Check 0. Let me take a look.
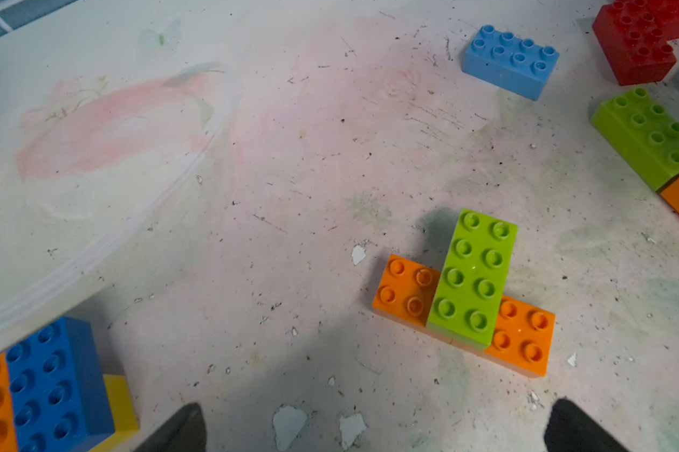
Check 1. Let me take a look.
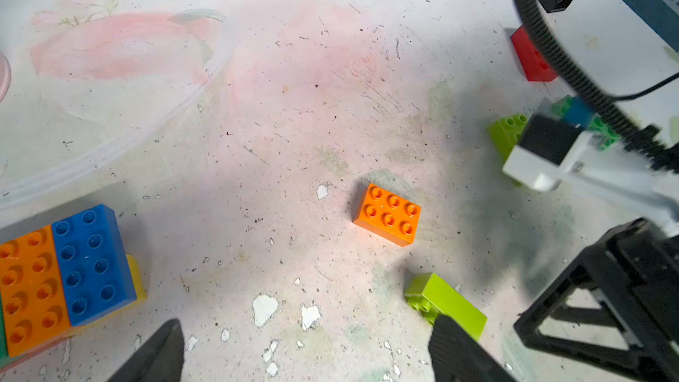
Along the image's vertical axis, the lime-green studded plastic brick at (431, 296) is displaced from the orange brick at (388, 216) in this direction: down.
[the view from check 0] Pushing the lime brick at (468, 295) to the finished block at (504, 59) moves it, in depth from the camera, farther
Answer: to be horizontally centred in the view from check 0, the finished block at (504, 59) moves left.
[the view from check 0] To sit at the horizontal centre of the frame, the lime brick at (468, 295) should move left.
